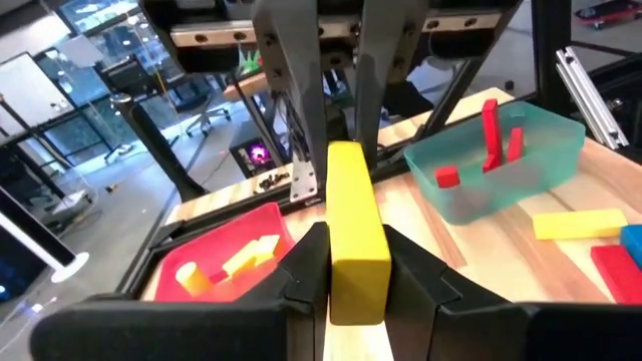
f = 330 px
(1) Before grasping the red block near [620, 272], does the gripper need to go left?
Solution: No
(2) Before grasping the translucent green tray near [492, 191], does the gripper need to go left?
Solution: No
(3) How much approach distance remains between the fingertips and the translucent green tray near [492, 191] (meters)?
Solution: 0.256m
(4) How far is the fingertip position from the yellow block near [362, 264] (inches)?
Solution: 1.1in
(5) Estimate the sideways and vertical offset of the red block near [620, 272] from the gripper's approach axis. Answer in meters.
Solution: Right: 0.243m and down: 0.110m
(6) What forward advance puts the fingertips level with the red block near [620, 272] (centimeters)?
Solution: 13.7cm
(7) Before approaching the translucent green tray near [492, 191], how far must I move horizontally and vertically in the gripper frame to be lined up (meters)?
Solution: Right: 0.185m and down: 0.081m
